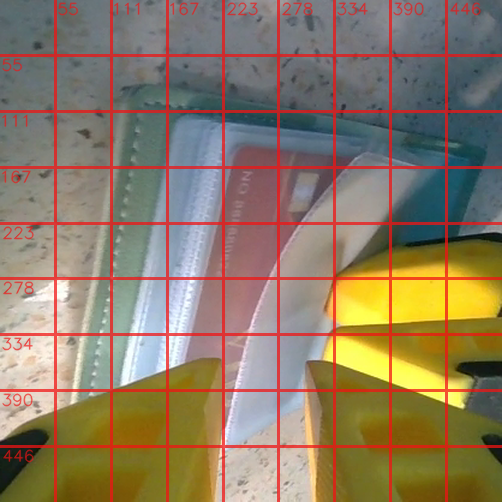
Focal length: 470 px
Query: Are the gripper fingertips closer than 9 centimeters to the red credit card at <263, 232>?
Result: Yes
